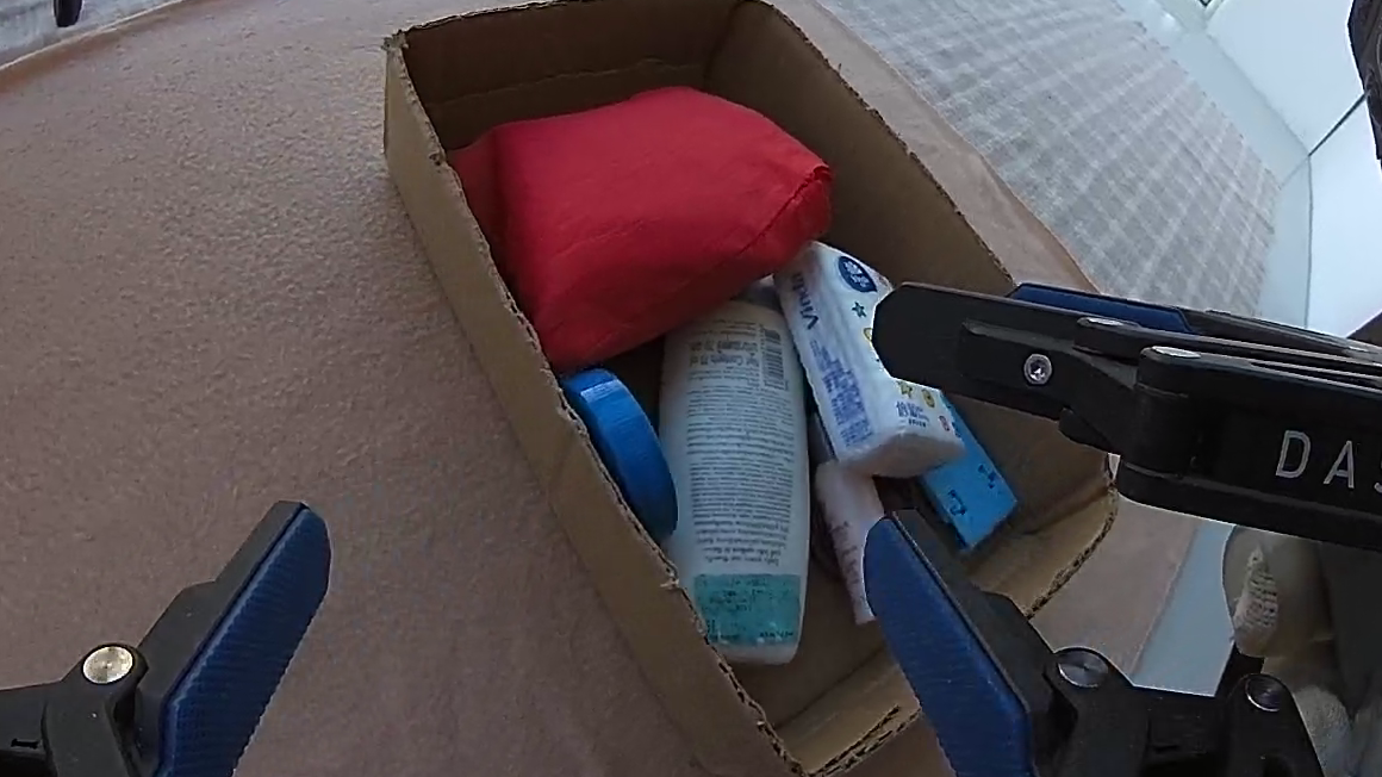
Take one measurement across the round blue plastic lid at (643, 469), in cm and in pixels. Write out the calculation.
Physical size: about 4.4 cm
Edges: (585, 370), (675, 524)
Apparent size = sqrt((675 - 585)^2 + (524 - 370)^2) = 178 px
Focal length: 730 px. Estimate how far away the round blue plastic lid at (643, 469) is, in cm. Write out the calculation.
Depth = focal length * physical size / apparent size = 730 * 4.4 / 178 = 18.0 cm
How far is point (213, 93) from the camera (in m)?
0.277
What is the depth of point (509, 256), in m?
0.213
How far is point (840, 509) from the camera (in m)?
0.212
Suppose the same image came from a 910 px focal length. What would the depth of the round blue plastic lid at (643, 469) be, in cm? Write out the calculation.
Depth = focal length * physical size / apparent size = 910 * 4.4 / 178 = 22.5 cm
